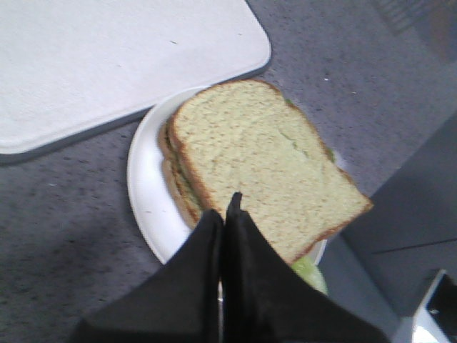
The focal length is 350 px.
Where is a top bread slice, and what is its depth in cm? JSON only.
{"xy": [235, 138], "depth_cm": 26.4}
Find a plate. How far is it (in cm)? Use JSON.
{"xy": [162, 226], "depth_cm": 26.6}
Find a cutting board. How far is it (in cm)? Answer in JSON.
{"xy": [84, 63], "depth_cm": 28.7}
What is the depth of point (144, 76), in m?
0.308
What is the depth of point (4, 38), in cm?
26.4
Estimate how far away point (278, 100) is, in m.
0.290
